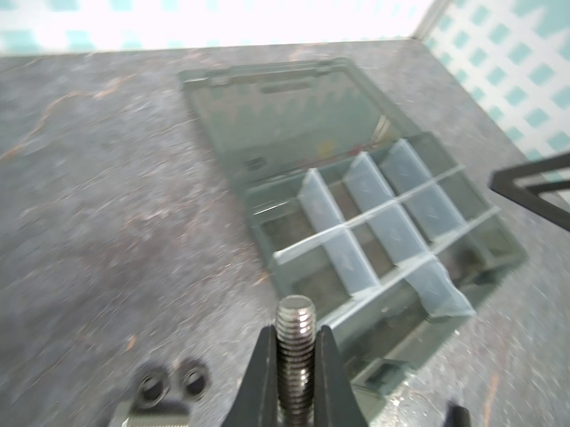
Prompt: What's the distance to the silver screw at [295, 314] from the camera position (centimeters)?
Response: 7.6

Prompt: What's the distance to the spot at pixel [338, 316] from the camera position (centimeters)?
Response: 20.6

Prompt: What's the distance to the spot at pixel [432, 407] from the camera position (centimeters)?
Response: 23.2

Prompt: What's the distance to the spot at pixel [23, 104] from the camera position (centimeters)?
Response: 26.2

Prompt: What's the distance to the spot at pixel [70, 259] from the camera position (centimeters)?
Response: 21.5

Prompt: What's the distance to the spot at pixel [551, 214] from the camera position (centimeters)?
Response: 16.2

